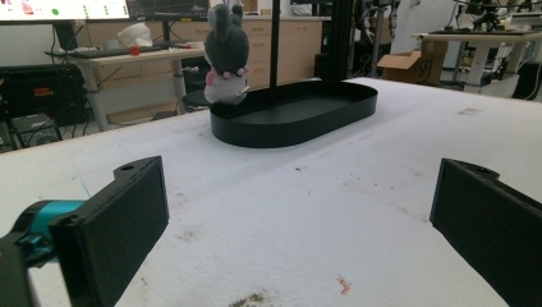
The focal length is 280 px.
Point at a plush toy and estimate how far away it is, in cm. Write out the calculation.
Pixel: (226, 41)
Edges: (206, 54), (247, 54)
Size in the image = 247 - 206 = 41 px
Actual size ~ 5.2 cm
Distance from the camera = focal length * actual size / size in the image = 280 * 5.2 / 41 = 35.5 cm
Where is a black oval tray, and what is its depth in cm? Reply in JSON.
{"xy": [285, 114], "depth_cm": 44.6}
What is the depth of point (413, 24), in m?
3.377
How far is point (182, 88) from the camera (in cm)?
189.5
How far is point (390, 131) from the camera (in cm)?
37.7
